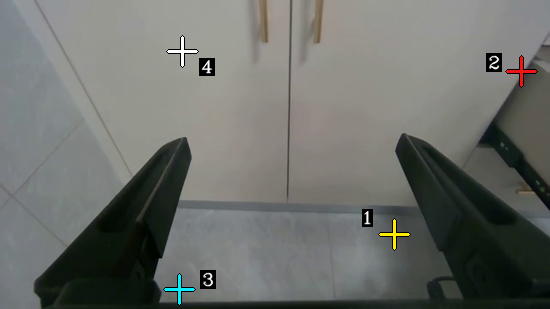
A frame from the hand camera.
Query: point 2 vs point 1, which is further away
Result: point 1
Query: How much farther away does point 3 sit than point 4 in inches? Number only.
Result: 9.1
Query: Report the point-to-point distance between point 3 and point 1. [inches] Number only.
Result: 23.2
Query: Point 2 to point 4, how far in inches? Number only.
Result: 21.8
